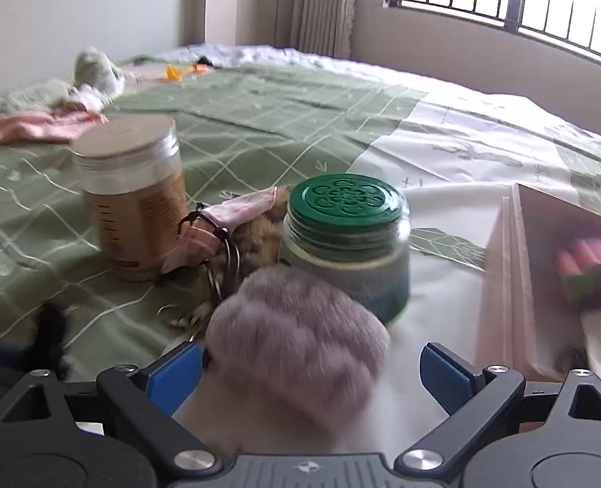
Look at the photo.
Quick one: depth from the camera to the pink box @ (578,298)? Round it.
About 0.22 m.
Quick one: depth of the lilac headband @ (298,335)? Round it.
About 0.16 m.
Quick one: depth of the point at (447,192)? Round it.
About 0.39 m.
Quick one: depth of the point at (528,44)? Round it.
About 1.53 m.
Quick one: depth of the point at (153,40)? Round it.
About 1.42 m.
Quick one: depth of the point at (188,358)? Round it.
About 0.11 m.
